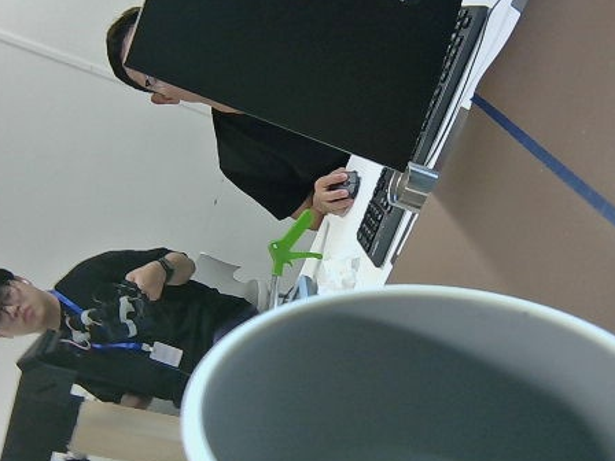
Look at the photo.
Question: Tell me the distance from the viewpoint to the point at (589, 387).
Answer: About 128 mm.

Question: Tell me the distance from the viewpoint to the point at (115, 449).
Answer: About 1625 mm.

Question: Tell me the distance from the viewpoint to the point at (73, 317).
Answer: About 1985 mm.

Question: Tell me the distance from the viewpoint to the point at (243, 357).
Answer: About 128 mm.

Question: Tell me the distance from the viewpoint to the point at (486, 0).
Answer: About 961 mm.

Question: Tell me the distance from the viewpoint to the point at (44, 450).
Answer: About 1605 mm.

